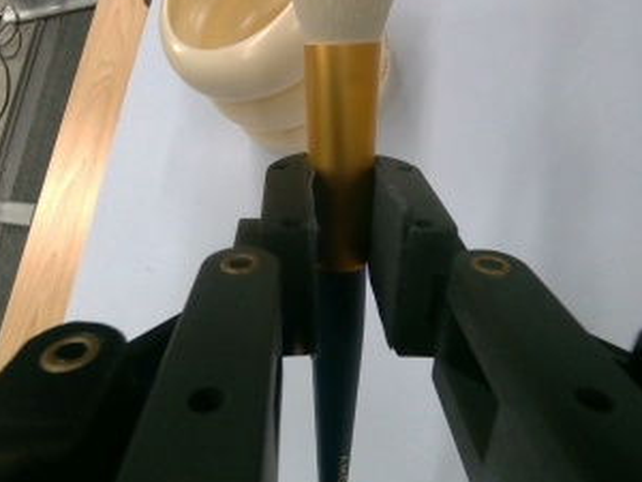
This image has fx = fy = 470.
Q: Does the surface at x=114, y=26 appear closer to the camera than the surface at x=349, y=125 in this picture?
(A) No
(B) Yes
A: (A) No
Q: What's the camera's distance to the surface at x=300, y=455?
(A) 24.5 centimeters
(B) 11.7 centimeters
A: (A) 24.5 centimeters
Q: Estimate the distance that separates the surface at x=114, y=26 and the surface at x=300, y=455.
(A) 18.4 centimeters
(B) 27.5 centimeters
(C) 41.1 centimeters
(D) 12.3 centimeters
A: (C) 41.1 centimeters
Q: Of the surface at x=176, y=108 and the surface at x=394, y=155, which is a longer way from the camera?
(A) the surface at x=394, y=155
(B) the surface at x=176, y=108
A: (B) the surface at x=176, y=108
Q: camera to the surface at x=114, y=279 distance pls
(A) 32.6 centimeters
(B) 95.2 centimeters
(C) 55.7 centimeters
A: (A) 32.6 centimeters
Q: What's the depth to the surface at x=155, y=163?
(A) 67.9 centimeters
(B) 17.0 centimeters
(C) 33.9 centimeters
(D) 135.8 centimeters
A: (C) 33.9 centimeters
Q: How long would a straight line from the surface at x=114, y=279 to the surface at x=155, y=163 be?
(A) 2.1 centimeters
(B) 8.8 centimeters
(C) 4.3 centimeters
(D) 1.0 centimeters
A: (B) 8.8 centimeters
